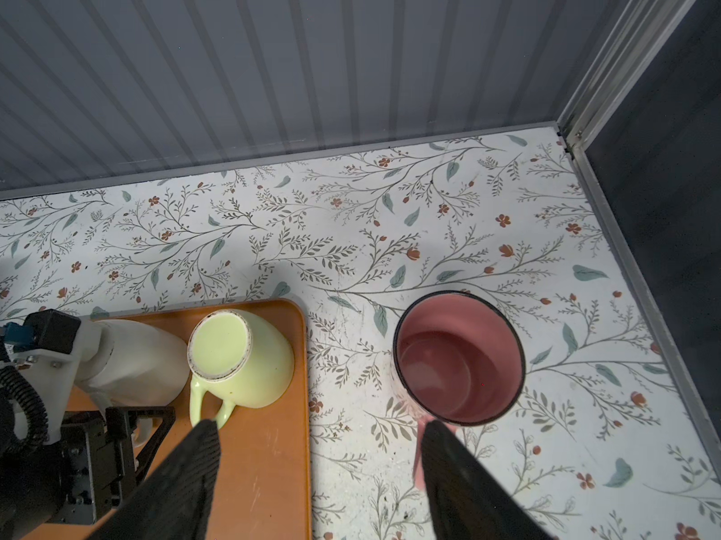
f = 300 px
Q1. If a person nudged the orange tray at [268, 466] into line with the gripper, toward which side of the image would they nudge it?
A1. right

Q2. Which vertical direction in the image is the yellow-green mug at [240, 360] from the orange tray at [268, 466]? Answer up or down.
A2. up

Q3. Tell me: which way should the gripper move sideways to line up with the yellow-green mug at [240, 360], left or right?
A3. left

